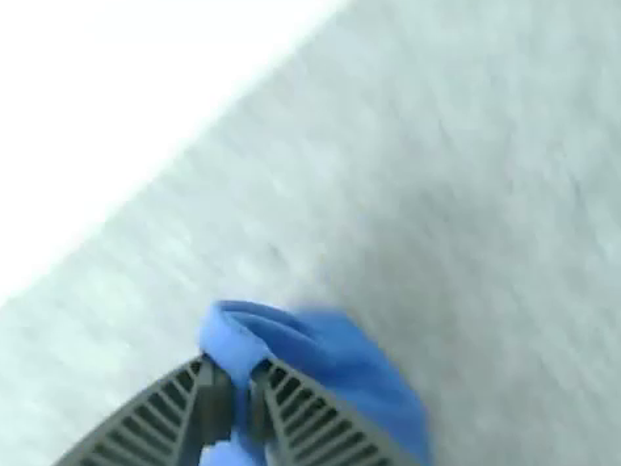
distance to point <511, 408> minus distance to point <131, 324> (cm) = -10.0
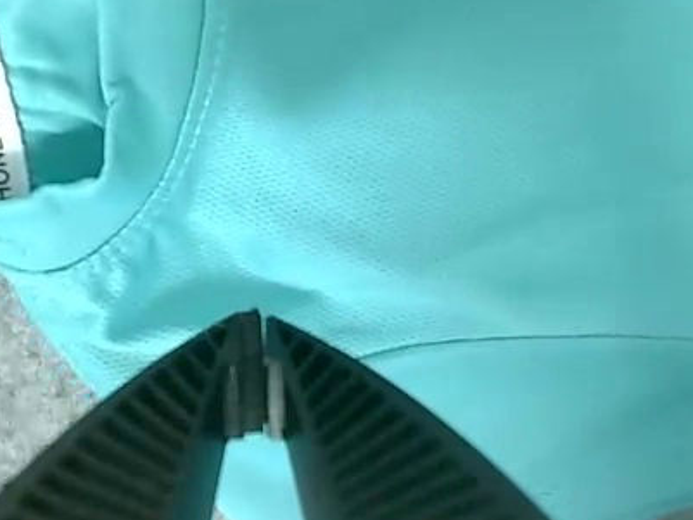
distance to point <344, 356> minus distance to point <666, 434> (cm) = -7.6
